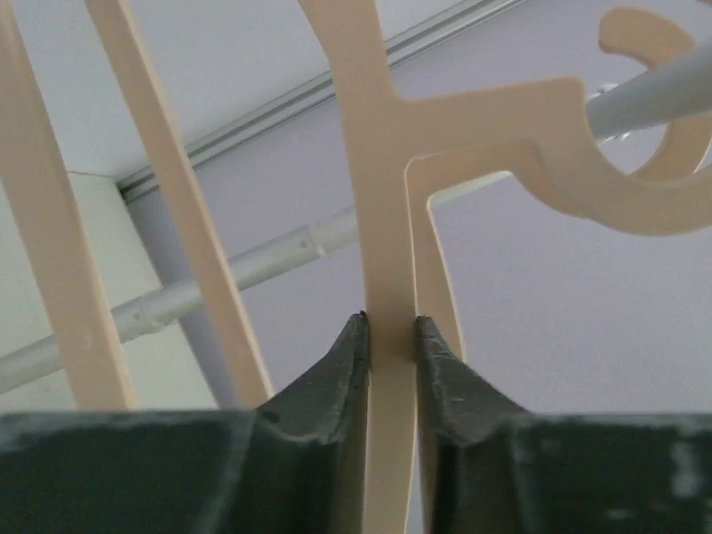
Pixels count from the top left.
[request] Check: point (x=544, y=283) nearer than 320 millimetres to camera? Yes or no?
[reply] No
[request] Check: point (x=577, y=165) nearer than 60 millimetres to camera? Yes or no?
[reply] No
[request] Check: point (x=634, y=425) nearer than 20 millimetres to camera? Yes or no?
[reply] No
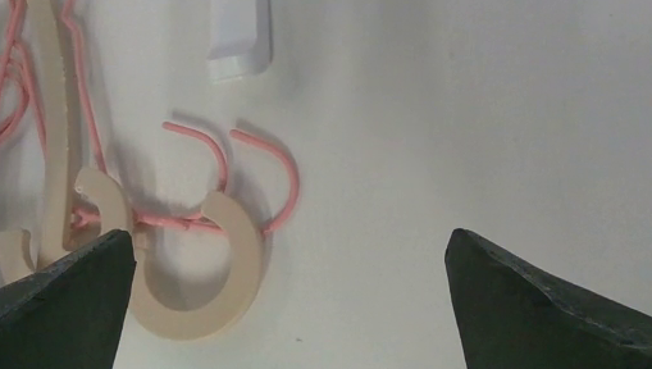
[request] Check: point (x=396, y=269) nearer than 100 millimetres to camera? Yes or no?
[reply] No
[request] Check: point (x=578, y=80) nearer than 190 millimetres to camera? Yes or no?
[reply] No
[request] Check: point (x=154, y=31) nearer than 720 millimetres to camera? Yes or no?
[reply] Yes
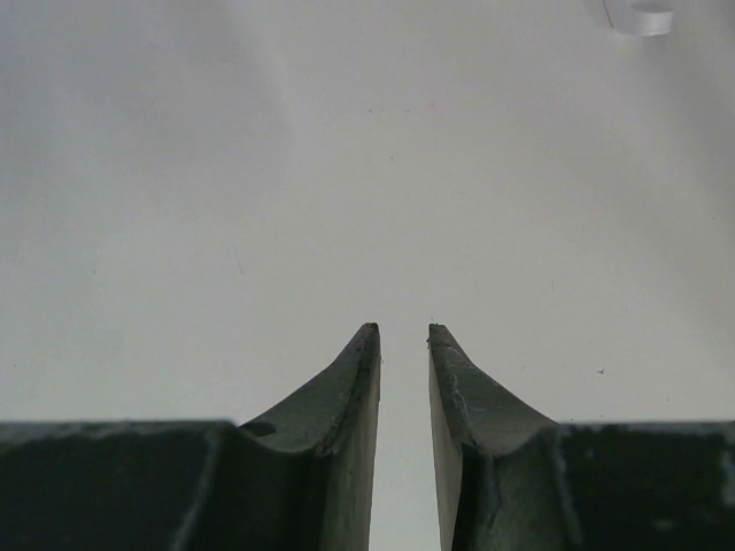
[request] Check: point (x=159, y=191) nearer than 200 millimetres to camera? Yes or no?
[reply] No
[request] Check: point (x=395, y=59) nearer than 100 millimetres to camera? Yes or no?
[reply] No
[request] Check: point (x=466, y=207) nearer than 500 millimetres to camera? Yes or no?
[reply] Yes
